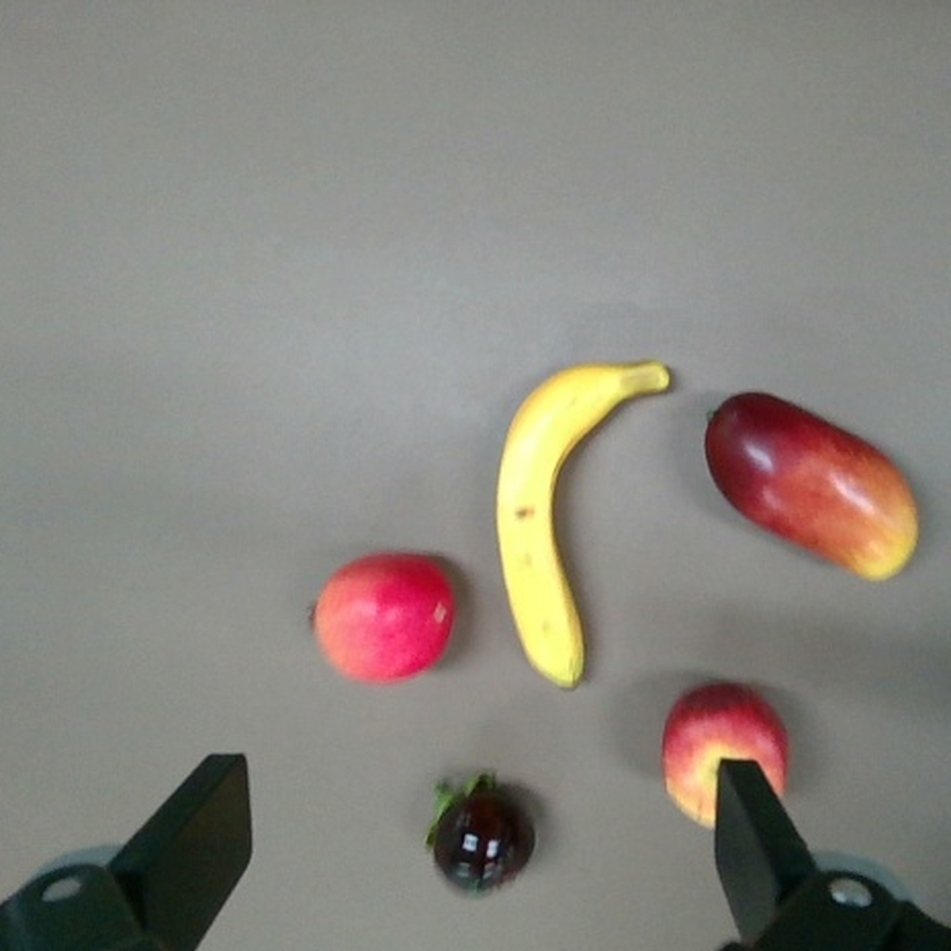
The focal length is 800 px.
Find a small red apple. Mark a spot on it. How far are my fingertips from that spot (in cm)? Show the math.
Where the fingertips would meet: at (482, 799), depth ≈ 16.4 cm
Small red apple: at (722, 720), depth ≈ 40.6 cm
Forward = object depth - fingertip depth = 40.6 - 16.4 = 24.2 cm
Right of the fingertips ≈ 10.8 cm
Down from the fingertips ≈ 5.1 cm
Distance = √(forward² + right² + down²) = √(24.2² + 10.8² + 5.1²) = 27.0 cm
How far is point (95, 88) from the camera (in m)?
0.517
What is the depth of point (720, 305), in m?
0.444
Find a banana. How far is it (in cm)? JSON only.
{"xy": [555, 418], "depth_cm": 43.7}
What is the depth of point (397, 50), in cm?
47.0
